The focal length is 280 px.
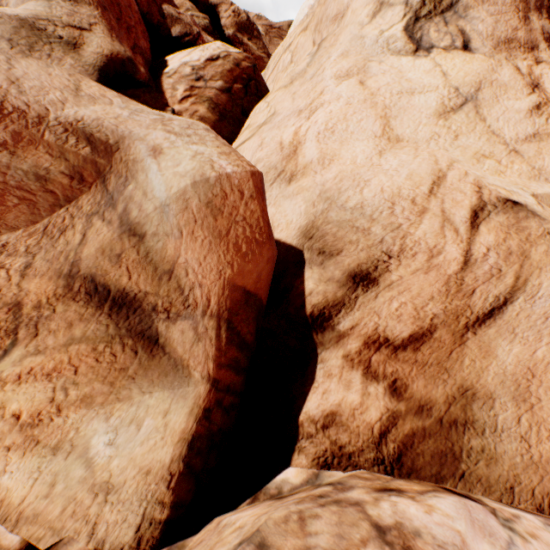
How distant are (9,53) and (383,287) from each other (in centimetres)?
619

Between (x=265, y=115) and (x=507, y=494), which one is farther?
(x=265, y=115)

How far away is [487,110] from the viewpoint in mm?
5234

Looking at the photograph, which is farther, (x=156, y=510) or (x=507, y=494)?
(x=507, y=494)

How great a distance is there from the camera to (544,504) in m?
3.30

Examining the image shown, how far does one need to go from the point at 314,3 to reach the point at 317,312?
11584 millimetres

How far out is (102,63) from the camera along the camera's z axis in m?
4.94

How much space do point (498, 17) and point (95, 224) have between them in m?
9.27

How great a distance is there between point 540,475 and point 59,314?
6226 mm

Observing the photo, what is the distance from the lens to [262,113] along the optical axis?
6902 millimetres

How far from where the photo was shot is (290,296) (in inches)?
163

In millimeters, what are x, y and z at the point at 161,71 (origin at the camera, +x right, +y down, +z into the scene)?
(-3133, -5592, 7566)

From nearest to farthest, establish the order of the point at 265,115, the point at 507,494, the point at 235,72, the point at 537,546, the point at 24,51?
the point at 537,546 → the point at 507,494 → the point at 24,51 → the point at 265,115 → the point at 235,72

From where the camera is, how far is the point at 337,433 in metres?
3.79

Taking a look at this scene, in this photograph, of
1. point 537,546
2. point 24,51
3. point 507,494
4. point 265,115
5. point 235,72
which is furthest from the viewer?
point 235,72

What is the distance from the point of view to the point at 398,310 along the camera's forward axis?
12.2ft

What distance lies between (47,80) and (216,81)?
173 inches

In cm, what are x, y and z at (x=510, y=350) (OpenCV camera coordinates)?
(299, 96, 349)

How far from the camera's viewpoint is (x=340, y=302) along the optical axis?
12.7ft

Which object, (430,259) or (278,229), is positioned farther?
(278,229)

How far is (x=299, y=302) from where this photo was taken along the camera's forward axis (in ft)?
13.1

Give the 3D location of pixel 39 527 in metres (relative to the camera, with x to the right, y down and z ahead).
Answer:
(-2.35, 2.51, 2.74)

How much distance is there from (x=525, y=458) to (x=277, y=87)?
28.8ft
